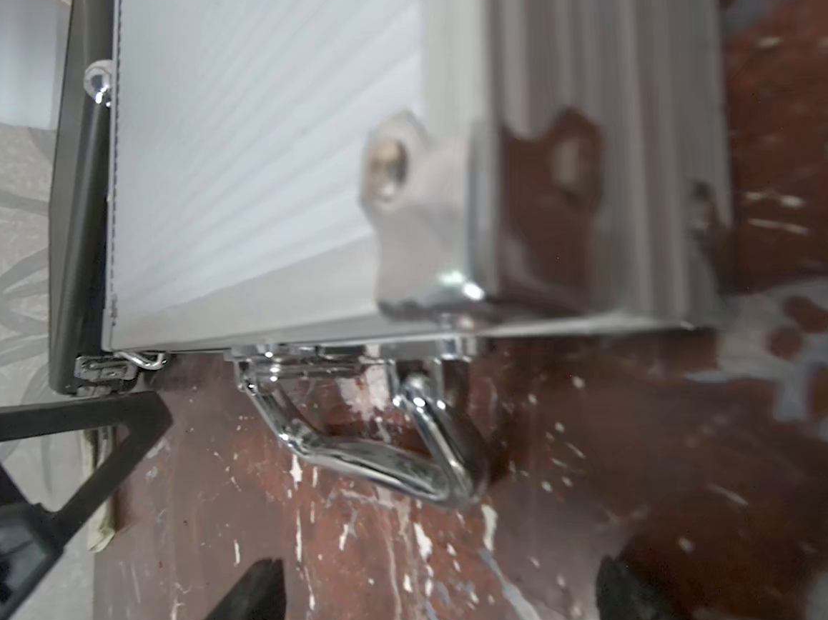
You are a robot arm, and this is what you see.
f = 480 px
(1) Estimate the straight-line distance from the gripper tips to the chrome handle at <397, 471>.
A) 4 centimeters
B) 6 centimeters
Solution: A)
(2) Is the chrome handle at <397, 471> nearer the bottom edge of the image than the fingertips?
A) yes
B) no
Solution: B)
